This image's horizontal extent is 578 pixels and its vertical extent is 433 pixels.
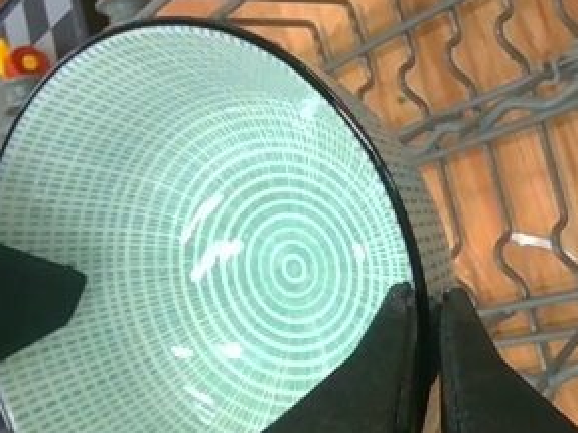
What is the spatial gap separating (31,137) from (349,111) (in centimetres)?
7.9

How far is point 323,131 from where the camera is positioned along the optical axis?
0.574 ft

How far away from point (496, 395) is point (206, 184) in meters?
0.116

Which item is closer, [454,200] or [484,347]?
[484,347]

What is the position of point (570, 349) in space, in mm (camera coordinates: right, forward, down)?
(110, 327, 52)

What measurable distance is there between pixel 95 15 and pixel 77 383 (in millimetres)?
425

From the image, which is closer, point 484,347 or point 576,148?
point 484,347

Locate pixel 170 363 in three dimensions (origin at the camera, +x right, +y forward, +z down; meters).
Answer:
(-0.026, 0.209, 0.034)

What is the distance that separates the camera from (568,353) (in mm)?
330

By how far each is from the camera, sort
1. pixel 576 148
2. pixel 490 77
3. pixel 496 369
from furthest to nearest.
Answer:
pixel 490 77 > pixel 576 148 > pixel 496 369

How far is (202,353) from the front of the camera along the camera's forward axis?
20.7 cm

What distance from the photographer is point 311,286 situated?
0.191m

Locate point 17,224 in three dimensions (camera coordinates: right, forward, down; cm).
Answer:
(-5.9, 20.4, 0.2)

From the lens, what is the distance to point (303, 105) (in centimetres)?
17.4

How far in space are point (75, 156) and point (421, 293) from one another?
0.314 ft

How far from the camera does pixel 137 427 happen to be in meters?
0.207

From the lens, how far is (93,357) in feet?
0.687

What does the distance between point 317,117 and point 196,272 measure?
0.172 feet

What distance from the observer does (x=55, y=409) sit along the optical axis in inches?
8.08

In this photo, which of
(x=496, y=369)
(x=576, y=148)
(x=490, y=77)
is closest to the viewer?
(x=496, y=369)

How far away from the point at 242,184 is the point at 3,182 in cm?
5.1

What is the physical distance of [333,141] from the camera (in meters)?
0.174
